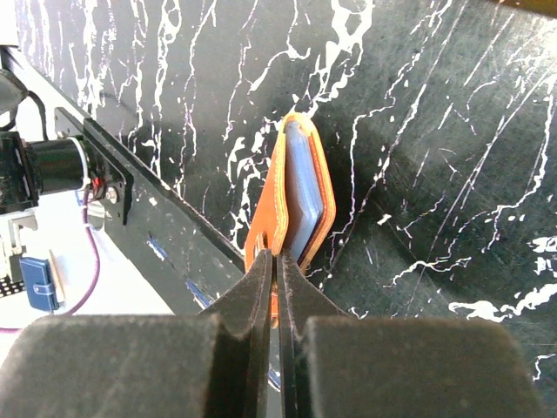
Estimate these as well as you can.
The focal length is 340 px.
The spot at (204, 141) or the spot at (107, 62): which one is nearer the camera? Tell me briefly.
The spot at (204, 141), it seems.
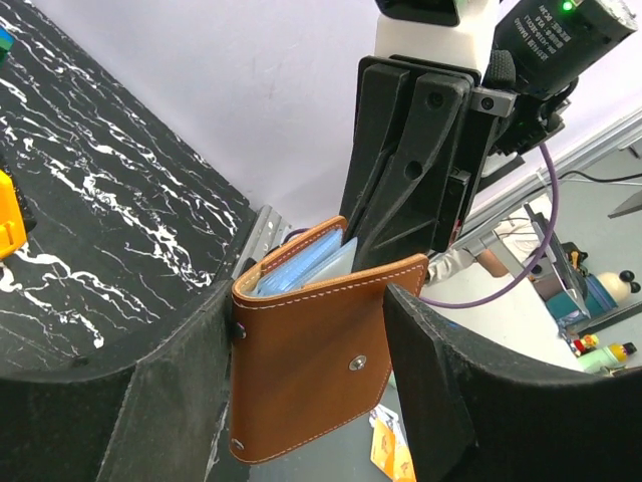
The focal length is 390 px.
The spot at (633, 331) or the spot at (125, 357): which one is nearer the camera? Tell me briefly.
The spot at (125, 357), it seems.
